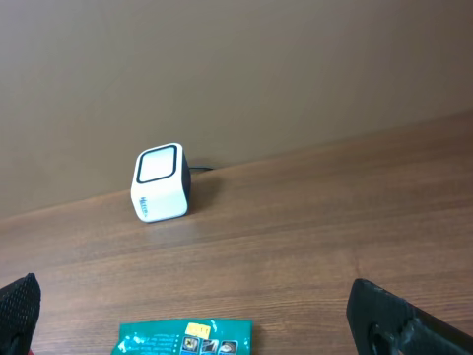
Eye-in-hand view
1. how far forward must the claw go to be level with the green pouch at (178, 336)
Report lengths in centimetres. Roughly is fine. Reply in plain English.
In the gripper's forward direction, the gap from the tips to the green pouch at (178, 336) measures 13 cm.
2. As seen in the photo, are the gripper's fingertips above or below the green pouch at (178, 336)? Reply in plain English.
In the photo, the gripper's fingertips are above the green pouch at (178, 336).
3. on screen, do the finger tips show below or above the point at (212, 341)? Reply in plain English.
In the photo, the finger tips are above the point at (212, 341).
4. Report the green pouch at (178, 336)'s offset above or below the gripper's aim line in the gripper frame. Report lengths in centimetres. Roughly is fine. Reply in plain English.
The up/down move of the end effector in its own frame that lines it up with the green pouch at (178, 336) is 18 cm down.
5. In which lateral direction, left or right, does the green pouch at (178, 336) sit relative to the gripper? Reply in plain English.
To grasp the green pouch at (178, 336), the jaws have to slide left.
